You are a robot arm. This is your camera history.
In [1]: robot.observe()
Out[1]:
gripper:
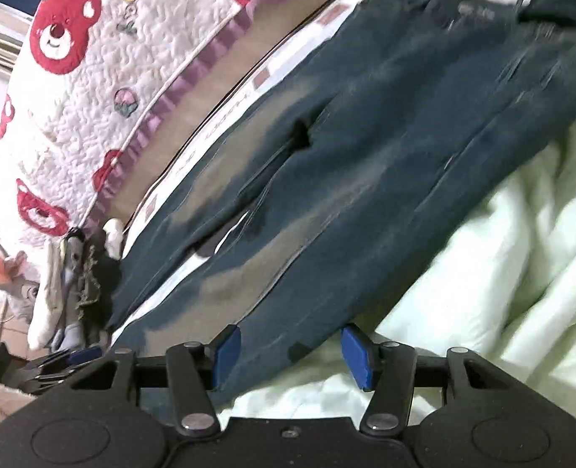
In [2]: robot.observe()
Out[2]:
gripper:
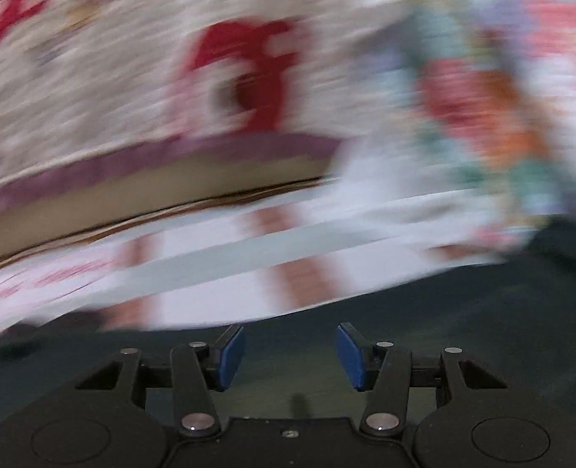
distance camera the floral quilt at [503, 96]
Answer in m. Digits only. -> 0.362
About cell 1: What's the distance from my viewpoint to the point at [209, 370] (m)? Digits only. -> 0.088
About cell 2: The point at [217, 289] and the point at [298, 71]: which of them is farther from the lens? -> point at [298, 71]
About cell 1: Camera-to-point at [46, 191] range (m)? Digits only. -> 0.743
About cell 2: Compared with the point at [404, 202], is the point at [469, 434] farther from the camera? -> No
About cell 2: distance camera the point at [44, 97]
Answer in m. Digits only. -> 0.315
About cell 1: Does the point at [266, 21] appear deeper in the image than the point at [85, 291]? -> No
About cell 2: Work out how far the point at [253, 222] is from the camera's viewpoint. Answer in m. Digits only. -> 0.444
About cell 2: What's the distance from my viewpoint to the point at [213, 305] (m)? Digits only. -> 0.323
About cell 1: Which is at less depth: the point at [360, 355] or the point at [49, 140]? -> point at [360, 355]
